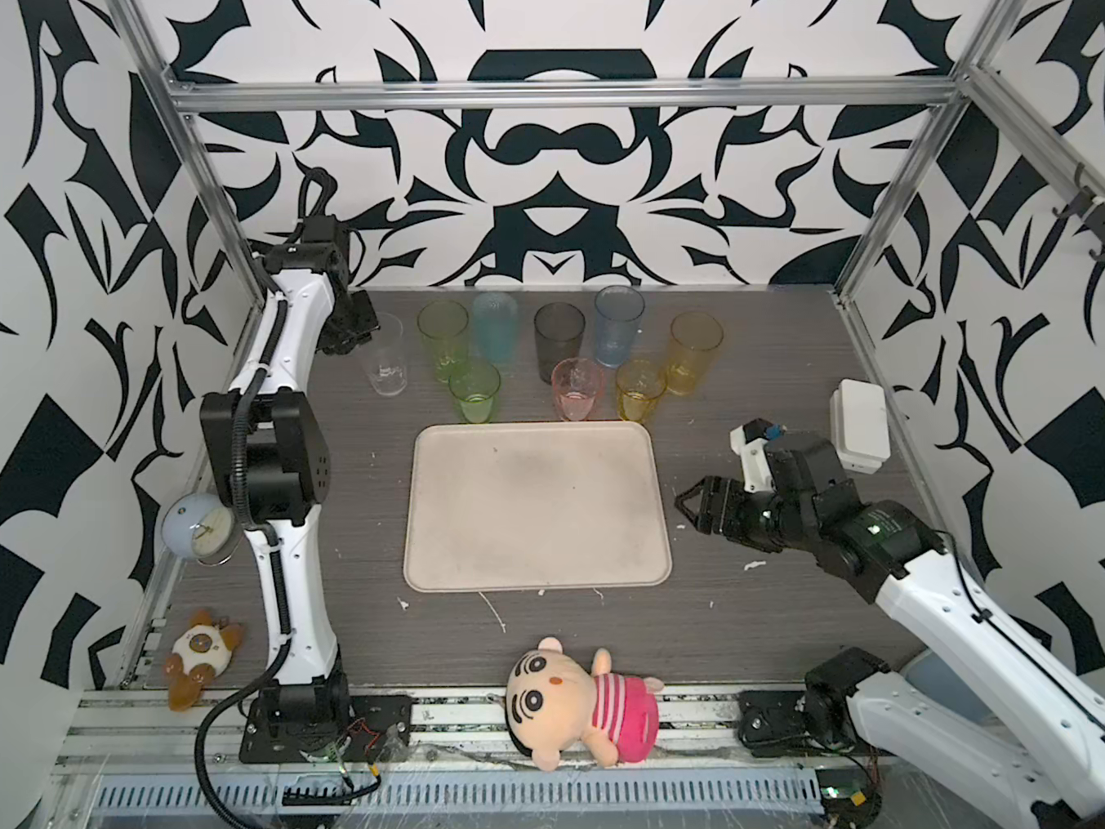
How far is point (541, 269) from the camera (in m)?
1.263
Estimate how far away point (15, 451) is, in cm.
67.9
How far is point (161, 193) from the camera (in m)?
0.978
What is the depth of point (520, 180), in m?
1.102
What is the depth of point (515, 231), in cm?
118.2
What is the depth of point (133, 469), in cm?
89.7
